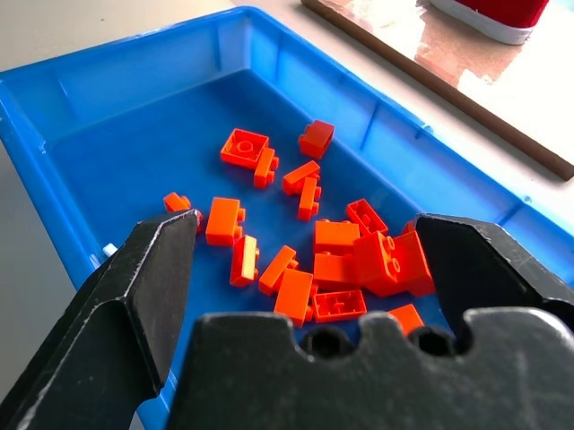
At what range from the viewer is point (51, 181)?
20.6cm

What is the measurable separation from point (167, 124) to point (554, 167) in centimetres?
32.5

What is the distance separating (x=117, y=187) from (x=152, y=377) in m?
0.21

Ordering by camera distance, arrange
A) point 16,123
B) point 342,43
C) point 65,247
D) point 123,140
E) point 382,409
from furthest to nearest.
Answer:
1. point 342,43
2. point 123,140
3. point 16,123
4. point 65,247
5. point 382,409

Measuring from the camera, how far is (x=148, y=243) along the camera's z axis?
0.07m

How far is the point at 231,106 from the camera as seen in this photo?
0.31 m

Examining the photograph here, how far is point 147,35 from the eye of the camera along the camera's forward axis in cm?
26.7

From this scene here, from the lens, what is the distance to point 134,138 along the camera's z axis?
28.1 cm

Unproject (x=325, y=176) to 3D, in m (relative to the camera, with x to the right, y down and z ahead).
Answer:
(0.033, -0.030, 0.272)

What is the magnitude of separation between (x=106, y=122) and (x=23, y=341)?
0.17 metres

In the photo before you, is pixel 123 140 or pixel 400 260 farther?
pixel 123 140

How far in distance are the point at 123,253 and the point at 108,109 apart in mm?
259

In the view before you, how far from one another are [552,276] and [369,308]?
151 millimetres

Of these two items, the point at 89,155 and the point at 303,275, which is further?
the point at 89,155

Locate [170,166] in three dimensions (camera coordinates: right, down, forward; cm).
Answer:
(-8.4, -3.7, 26.7)

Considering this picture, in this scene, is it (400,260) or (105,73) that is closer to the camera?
(400,260)

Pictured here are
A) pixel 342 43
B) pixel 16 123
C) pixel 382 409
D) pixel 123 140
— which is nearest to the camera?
pixel 382 409

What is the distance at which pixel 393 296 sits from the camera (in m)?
0.21

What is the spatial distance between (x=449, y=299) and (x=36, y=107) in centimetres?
28.8

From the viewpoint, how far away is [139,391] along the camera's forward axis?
6.7 cm

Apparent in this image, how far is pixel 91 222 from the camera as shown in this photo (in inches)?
9.09

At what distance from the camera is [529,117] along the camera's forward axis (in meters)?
0.33

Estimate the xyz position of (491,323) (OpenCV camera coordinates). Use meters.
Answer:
(0.032, 0.017, 0.053)
